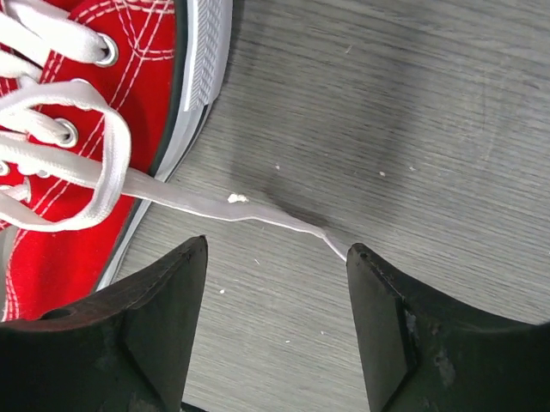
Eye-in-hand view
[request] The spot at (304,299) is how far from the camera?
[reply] 20.0 centimeters
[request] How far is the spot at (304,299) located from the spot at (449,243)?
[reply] 8.0 centimeters
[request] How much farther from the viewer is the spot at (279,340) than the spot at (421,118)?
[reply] 8.1 centimeters
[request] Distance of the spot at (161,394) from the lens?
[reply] 9.6 centimeters
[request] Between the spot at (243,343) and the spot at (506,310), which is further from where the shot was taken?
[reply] The spot at (243,343)
